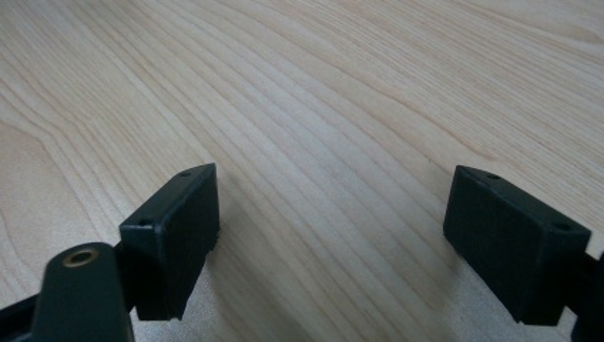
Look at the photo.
What's the range from the camera to the spot at pixel [403, 80]?
[A] 13.3 cm [B] 7.2 cm [C] 3.9 cm [D] 2.1 cm
Answer: [A] 13.3 cm
Estimate the extra distance from the camera to the spot at pixel [124, 63] compared with the spot at pixel [490, 317].
[A] 7.2 cm [B] 14.6 cm [C] 5.0 cm [D] 10.3 cm
Answer: [C] 5.0 cm
distance camera the spot at pixel [250, 198]
[A] 19.1 cm [B] 10.7 cm [C] 34.2 cm [D] 6.0 cm
Answer: [B] 10.7 cm
How far away from the viewer does the spot at pixel [205, 321] sit?
[A] 2.7 cm [B] 4.9 cm [C] 8.9 cm [D] 1.5 cm
Answer: [C] 8.9 cm
The spot at pixel [190, 257] and the spot at pixel [433, 84]: which of them is farther from the lens?
[A] the spot at pixel [433, 84] [B] the spot at pixel [190, 257]
Answer: [A] the spot at pixel [433, 84]
